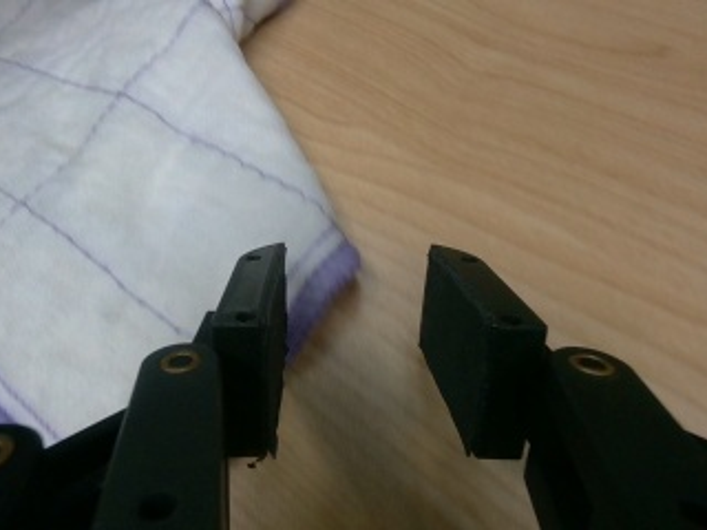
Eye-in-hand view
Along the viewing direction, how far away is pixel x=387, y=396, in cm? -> ~11.0 cm
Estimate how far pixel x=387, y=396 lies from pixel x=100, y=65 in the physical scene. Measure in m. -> ~0.163 m
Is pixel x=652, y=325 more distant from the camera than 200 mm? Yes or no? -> No
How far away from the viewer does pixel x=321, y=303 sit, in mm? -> ~118 mm
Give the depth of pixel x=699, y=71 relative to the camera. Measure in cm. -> ~17.1 cm
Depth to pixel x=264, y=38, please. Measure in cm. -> ~18.6 cm
